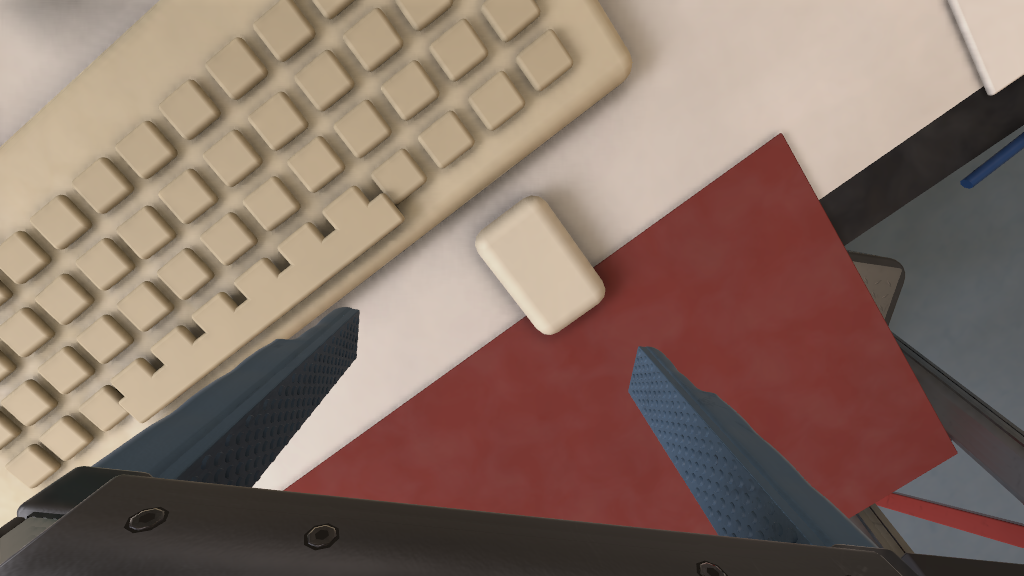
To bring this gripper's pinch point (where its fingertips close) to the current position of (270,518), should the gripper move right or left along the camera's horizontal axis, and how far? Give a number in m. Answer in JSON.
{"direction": "left", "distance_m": 0.029}

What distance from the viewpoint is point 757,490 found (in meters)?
0.11

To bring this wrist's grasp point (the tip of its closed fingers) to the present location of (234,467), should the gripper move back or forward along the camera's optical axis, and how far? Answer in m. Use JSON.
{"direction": "back", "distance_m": 0.101}

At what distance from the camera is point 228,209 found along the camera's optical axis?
33.8 cm

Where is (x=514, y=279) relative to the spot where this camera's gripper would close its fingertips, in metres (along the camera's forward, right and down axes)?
(0.153, 0.008, -0.037)

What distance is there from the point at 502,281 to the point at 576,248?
0.218ft

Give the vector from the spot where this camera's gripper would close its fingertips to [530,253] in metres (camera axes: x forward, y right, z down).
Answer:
(0.148, 0.021, -0.058)

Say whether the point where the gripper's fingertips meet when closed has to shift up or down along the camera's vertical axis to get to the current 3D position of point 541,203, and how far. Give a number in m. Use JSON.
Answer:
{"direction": "up", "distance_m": 0.097}

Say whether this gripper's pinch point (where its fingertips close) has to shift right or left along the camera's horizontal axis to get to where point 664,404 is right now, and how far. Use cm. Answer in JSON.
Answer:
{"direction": "right", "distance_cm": 6.5}

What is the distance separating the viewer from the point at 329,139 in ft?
1.08

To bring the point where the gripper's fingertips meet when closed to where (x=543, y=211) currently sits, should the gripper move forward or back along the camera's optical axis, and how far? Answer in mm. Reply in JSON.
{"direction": "forward", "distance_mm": 143}

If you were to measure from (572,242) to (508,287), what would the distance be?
0.211 feet

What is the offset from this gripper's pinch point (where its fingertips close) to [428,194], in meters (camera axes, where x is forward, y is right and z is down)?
(0.135, -0.058, -0.102)

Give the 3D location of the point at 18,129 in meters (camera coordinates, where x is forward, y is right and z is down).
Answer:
(0.345, -0.386, -0.124)

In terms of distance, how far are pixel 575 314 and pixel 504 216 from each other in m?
0.10

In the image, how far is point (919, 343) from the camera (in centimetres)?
123.2

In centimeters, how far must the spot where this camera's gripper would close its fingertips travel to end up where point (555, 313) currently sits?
16.7

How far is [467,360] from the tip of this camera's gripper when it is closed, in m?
0.20

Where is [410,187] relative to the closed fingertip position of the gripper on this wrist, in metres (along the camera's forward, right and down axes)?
(0.125, -0.070, -0.105)

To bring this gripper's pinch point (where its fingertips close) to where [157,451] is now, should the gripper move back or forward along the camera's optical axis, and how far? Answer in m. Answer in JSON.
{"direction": "back", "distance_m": 0.116}
